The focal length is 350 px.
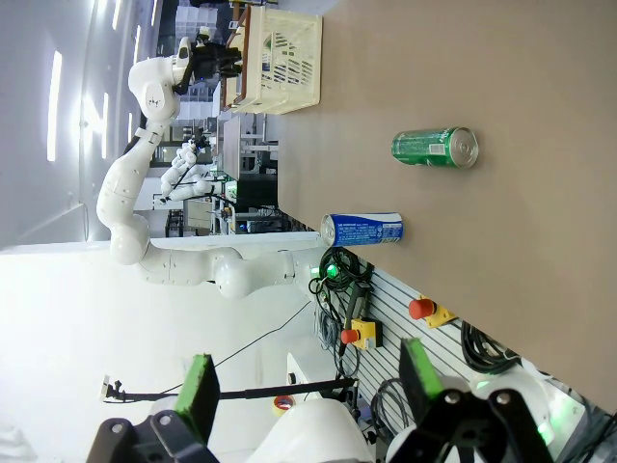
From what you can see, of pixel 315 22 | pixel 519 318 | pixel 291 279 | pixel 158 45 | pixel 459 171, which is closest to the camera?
pixel 519 318

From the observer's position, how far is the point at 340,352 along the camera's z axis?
3.354 ft

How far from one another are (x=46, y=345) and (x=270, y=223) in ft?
8.01

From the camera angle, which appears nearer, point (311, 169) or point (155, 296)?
point (311, 169)

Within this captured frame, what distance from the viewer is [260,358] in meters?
2.03

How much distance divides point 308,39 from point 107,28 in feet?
13.75

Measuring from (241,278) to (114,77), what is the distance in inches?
173.90

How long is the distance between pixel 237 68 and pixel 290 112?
27.1 centimetres

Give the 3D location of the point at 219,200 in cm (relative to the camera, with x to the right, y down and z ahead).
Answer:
(-80.8, -35.6, 316.4)

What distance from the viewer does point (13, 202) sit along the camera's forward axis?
1842 millimetres

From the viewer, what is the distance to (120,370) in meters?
1.75

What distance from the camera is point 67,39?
2.38m

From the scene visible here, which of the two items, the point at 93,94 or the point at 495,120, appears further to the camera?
the point at 93,94

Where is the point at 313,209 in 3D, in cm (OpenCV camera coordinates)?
(2.0, -7.8, 94.4)

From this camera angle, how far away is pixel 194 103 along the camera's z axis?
558.7 cm

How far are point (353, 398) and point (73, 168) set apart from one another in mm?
3403

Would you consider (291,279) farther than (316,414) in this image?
Yes

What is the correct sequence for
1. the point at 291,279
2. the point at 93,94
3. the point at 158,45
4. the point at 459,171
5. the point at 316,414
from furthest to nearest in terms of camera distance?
the point at 158,45 > the point at 93,94 > the point at 291,279 > the point at 459,171 > the point at 316,414

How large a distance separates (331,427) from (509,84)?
18.33 inches

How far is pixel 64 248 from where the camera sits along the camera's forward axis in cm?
168.9

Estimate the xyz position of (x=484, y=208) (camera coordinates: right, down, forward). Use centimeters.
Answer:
(22.7, -3.8, 40.4)

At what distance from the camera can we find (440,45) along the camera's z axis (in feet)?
1.44

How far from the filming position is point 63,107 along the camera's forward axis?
2587mm
